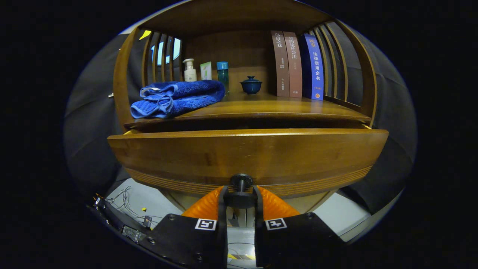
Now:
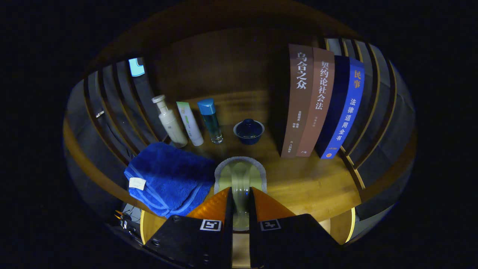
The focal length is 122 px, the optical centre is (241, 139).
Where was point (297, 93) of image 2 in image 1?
[278, 50]
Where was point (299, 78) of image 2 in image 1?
[277, 42]
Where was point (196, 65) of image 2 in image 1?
[217, 49]
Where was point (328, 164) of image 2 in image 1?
[318, 101]
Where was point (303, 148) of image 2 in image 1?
[294, 88]
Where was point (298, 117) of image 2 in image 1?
[282, 61]
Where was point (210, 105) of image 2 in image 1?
[224, 63]
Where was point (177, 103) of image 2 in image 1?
[201, 65]
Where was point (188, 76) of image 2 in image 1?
[211, 55]
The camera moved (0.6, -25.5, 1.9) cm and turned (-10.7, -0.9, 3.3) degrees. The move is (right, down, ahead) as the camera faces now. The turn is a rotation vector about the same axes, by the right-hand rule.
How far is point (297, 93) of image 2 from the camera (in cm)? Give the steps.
Same point in image 1: (278, 50)
Lens distortion: too large to triangulate
Depth ≈ 15.6 cm
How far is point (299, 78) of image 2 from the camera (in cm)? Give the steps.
Same point in image 1: (277, 42)
Lens distortion: too large to triangulate
Depth ≈ 13.6 cm
